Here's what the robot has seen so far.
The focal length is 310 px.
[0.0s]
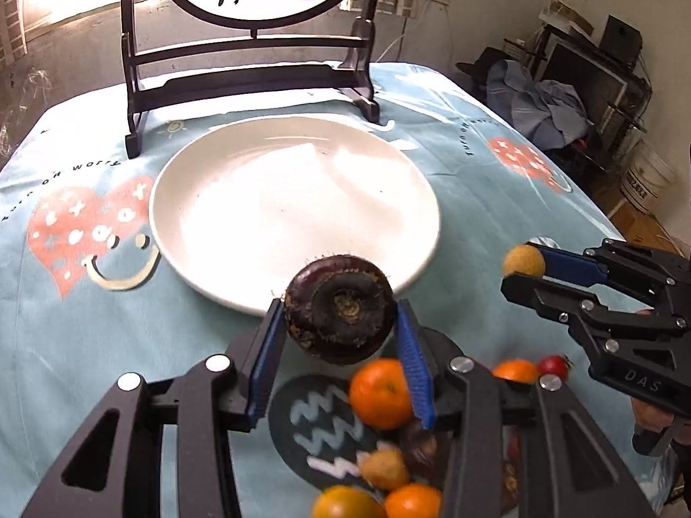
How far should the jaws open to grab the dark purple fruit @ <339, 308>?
4.2 cm

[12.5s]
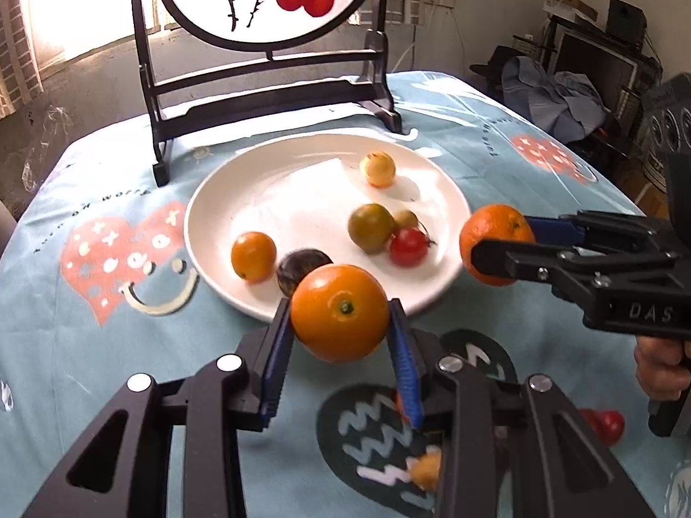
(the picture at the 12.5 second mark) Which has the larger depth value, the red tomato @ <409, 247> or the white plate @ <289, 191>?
the white plate

